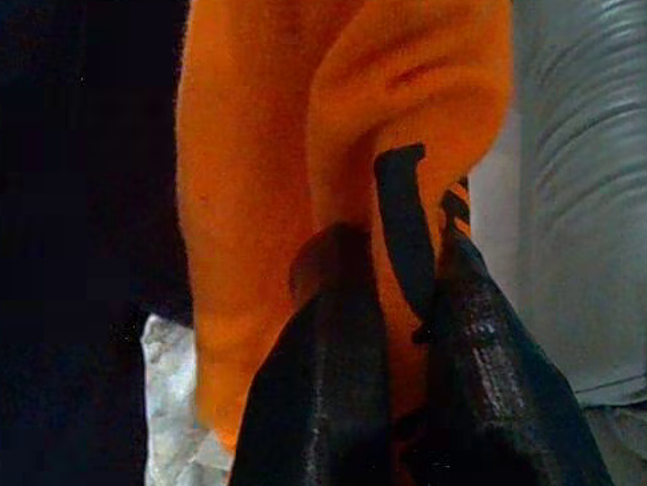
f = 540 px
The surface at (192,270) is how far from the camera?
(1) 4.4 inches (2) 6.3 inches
(1)
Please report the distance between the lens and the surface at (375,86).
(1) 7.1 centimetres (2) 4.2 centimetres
(1)
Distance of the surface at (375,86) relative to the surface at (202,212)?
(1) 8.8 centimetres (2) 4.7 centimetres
(2)
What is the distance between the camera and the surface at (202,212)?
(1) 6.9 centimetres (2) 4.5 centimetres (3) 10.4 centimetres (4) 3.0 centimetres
(3)
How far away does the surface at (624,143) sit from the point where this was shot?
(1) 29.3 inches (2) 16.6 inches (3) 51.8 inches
(2)
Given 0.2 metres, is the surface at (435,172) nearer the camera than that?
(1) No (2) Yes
(2)
